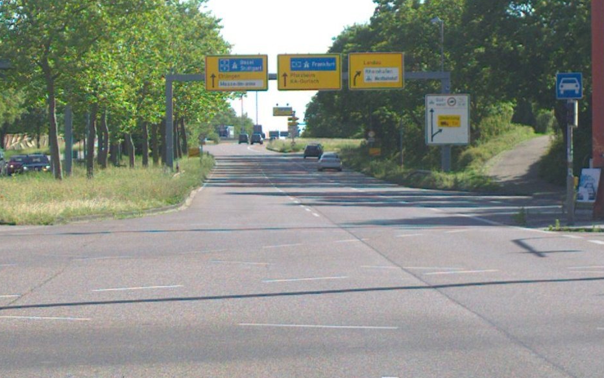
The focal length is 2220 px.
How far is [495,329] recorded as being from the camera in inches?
787

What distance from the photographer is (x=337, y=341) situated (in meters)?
18.5

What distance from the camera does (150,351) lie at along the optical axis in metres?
17.6

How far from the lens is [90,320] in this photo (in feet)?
67.3

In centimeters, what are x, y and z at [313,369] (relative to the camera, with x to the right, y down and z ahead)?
(8, 131, 1624)

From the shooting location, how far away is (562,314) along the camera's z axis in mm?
21593

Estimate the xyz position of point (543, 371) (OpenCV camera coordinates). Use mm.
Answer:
(1749, 1319, 16243)

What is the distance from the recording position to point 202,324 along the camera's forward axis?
66.6 feet

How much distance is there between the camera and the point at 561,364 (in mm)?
16830

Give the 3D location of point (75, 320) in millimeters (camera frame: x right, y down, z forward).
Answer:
(-2090, 1209, 20489)

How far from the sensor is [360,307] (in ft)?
74.1

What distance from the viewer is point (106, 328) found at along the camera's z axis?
64.7 ft
